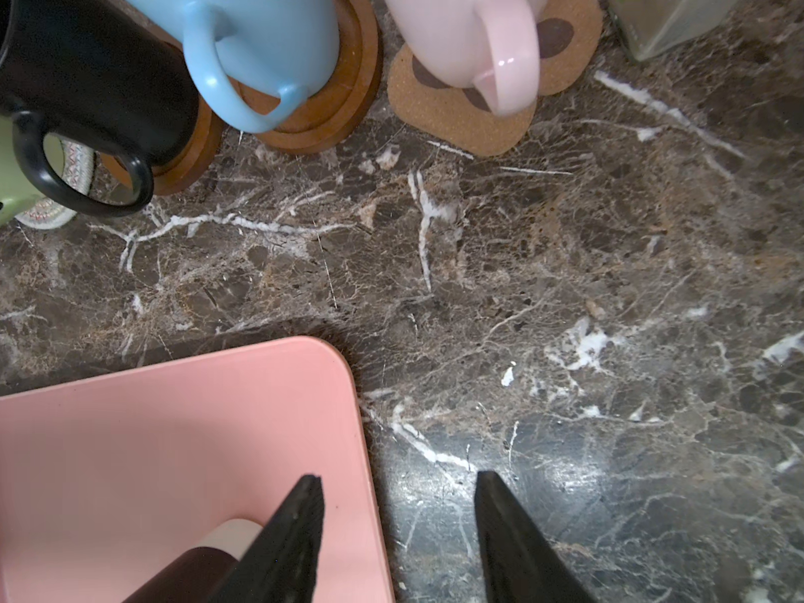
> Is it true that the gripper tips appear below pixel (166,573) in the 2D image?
no
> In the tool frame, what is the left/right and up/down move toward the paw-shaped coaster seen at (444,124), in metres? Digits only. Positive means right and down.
+0.030, -0.084
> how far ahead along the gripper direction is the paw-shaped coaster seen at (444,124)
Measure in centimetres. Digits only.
16.3
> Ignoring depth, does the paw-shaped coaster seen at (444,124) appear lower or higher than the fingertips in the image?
higher
